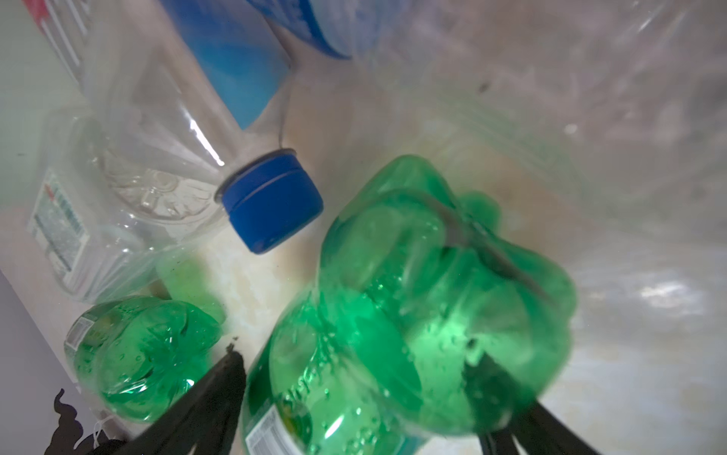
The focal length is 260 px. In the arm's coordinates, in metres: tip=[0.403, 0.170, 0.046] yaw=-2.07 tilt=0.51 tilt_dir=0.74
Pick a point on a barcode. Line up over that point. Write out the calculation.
Barcode: pixel (81, 326)
Going straight down, the gripper lands at: (381, 309)
Gap right in the image: about -0.194 m
Gap up in the image: about -0.042 m
Image right, in the arm's axes = (cos(yaw), sin(yaw)) = (cos(-2.07), sin(-2.07)) = (-0.479, -0.878)
Image up, in the arm's axes = (-sin(yaw), cos(yaw)) = (0.878, -0.479)
Move = gap right * image right + gap up * image up = -0.194 * (-0.479, -0.878) + (-0.042) * (0.878, -0.479) = (0.056, 0.190) m
Goal = tip + move = (0.403, 0.170) + (0.056, 0.190) = (0.459, 0.360) m
Distance to move = sqrt(0.056^2 + 0.190^2) = 0.198 m
Already lined up (within 0.02 m)? 0.198 >= 0.02, so no
